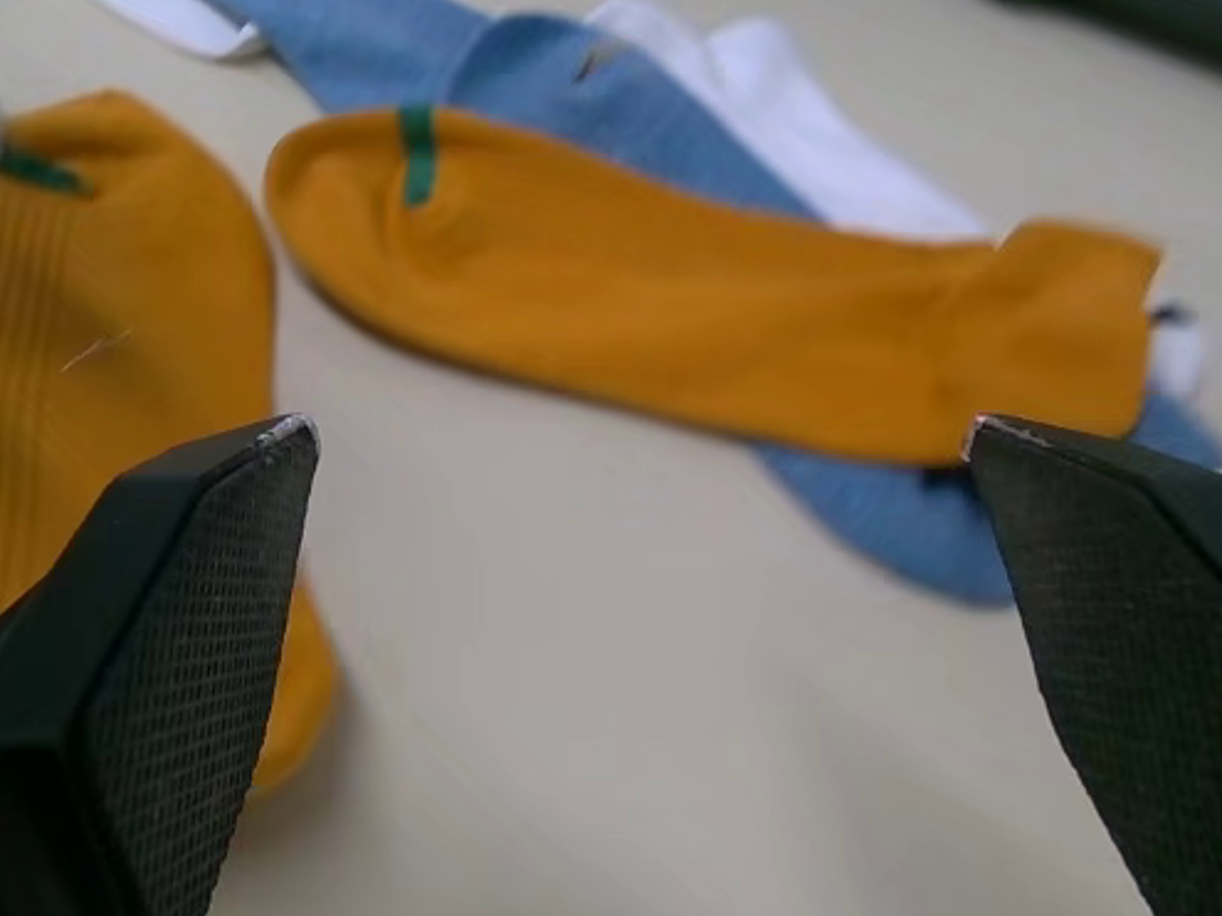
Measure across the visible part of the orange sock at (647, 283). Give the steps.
Actual size ≈ 19.7 cm
Endpoints: (272, 214), (1141, 375)
Apparent size = sqrt((1141 - 272)^2 + (375 - 214)^2) = 884 px
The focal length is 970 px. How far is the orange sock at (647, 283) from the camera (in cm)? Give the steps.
Distance from the camera = focal length * actual size / apparent size = 970 * 19.7 / 884 = 21.6 cm
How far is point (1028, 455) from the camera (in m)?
0.091
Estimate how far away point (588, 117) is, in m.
0.268
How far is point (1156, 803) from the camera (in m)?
0.071
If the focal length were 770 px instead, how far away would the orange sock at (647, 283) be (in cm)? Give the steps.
Distance from the camera = focal length * actual size / apparent size = 770 * 19.7 / 884 = 17.2 cm
